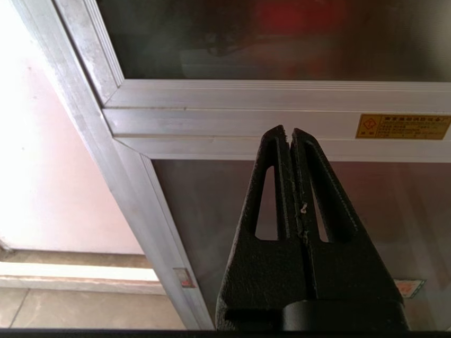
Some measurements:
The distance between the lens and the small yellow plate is 350 millimetres.
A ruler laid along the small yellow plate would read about 93 millimetres.
